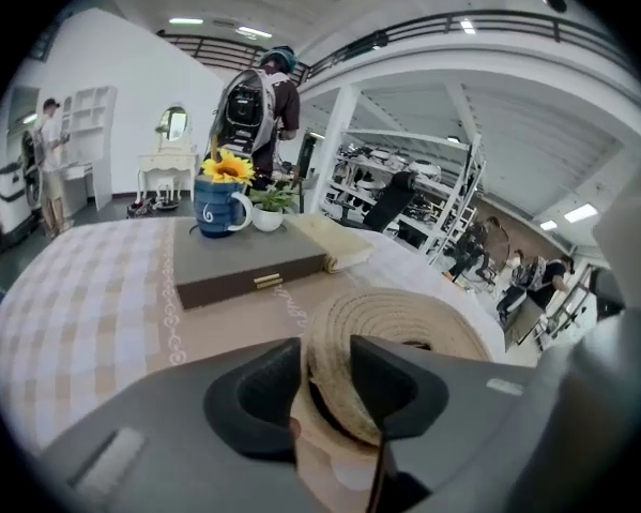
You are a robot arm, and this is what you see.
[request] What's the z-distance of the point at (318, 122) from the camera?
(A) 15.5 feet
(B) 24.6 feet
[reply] (A) 15.5 feet
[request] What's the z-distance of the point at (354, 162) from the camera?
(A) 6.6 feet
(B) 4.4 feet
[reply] (A) 6.6 feet
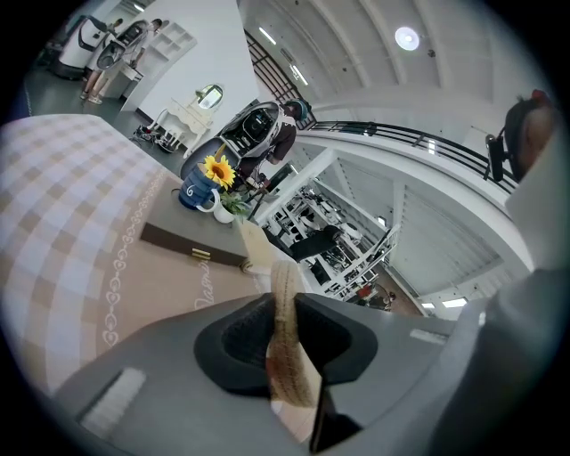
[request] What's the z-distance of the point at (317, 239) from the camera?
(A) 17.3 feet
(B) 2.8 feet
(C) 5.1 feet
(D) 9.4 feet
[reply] (C) 5.1 feet
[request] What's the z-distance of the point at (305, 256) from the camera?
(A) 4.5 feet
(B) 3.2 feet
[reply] (A) 4.5 feet
